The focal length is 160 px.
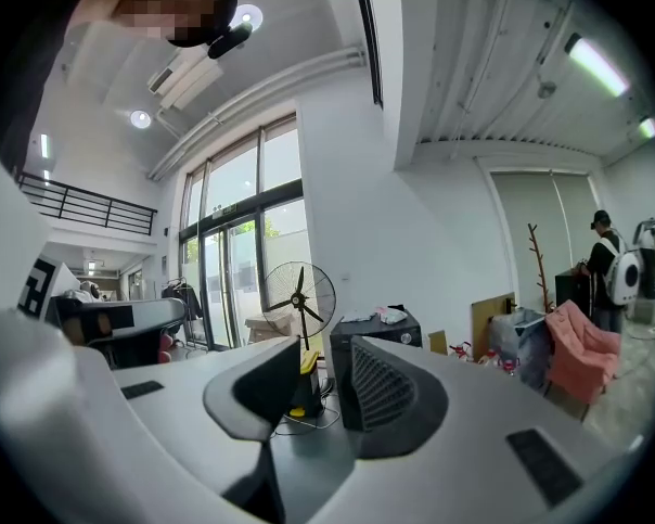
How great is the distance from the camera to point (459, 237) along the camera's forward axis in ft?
5.64

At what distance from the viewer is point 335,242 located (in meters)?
2.13

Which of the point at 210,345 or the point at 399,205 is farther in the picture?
the point at 210,345

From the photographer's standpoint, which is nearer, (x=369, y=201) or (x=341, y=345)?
(x=341, y=345)

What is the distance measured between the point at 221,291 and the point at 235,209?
177.4cm

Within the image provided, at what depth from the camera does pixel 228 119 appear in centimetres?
298.9

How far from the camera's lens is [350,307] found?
202.4 centimetres

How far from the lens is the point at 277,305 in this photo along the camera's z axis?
188.6cm

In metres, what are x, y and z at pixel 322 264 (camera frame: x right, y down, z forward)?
(-0.064, 0.029, 2.161)

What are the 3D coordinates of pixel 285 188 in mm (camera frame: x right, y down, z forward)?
(-768, -1366, 2820)

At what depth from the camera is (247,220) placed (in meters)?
3.10

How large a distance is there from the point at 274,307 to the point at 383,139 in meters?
2.80

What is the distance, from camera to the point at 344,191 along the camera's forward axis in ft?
7.04

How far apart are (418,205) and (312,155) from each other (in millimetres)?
1749

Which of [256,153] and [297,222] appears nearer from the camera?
[297,222]

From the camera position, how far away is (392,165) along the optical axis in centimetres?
197.9

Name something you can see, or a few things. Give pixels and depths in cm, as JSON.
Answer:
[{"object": "standing fan", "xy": [298, 296], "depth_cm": 183.1}, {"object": "washing machine", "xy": [379, 332], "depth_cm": 107.8}]

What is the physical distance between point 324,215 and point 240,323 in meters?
2.69
